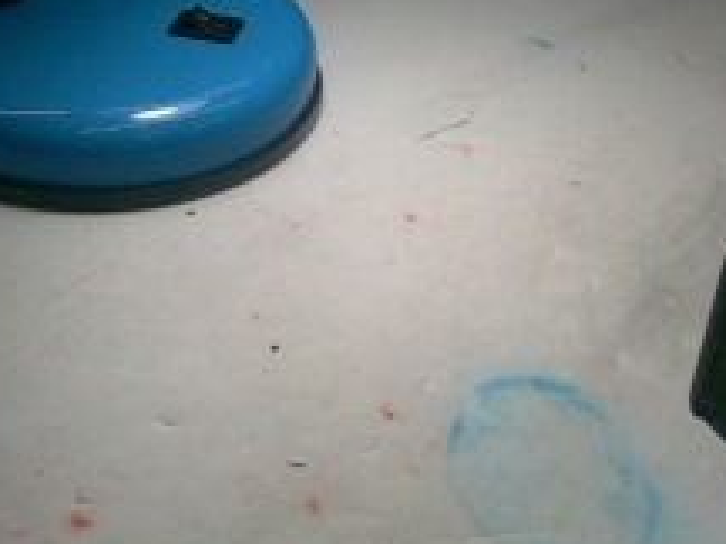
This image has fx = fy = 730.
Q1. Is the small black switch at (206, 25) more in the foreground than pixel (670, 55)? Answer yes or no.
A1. yes

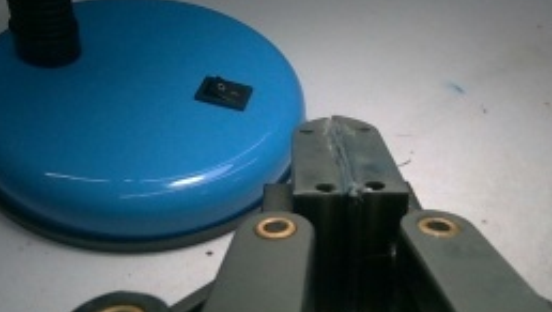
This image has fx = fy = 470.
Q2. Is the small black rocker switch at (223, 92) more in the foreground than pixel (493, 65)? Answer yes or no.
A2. yes

